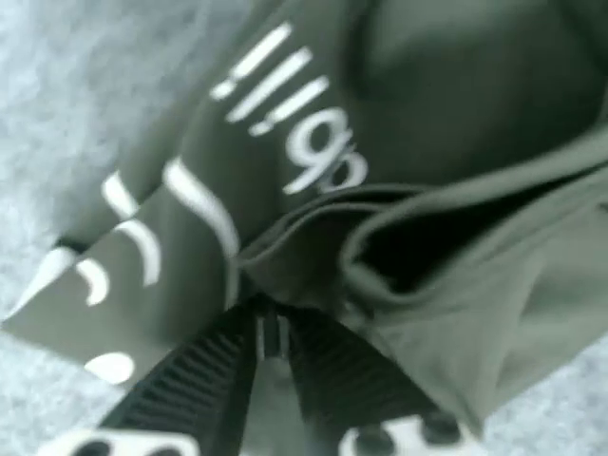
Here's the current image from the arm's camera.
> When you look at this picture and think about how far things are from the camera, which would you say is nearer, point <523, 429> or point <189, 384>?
point <189, 384>
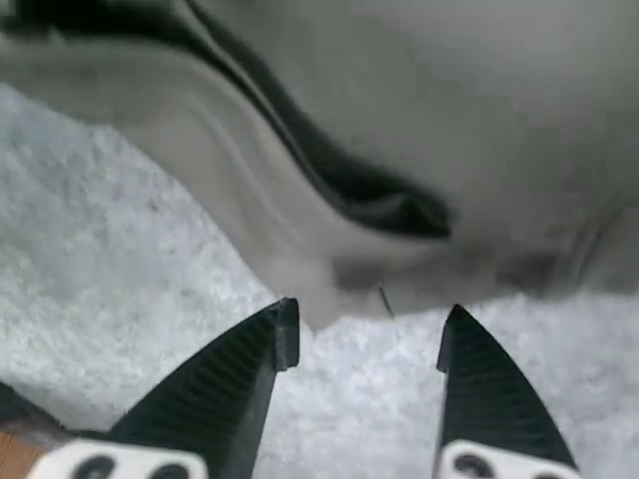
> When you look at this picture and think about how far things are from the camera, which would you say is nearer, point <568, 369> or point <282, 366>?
point <282, 366>
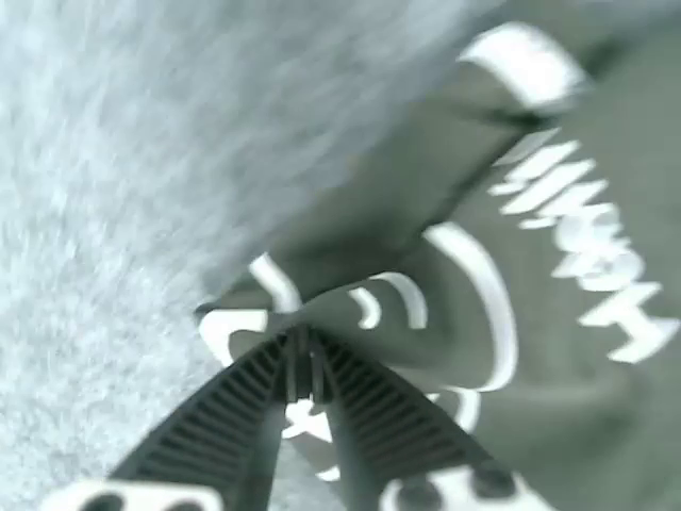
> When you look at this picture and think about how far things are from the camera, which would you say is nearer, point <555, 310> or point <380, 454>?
point <380, 454>
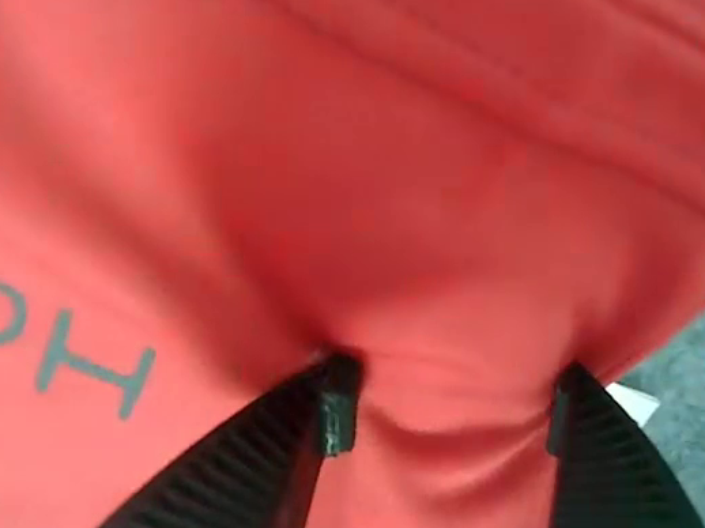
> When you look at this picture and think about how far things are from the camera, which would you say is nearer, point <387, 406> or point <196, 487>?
point <196, 487>
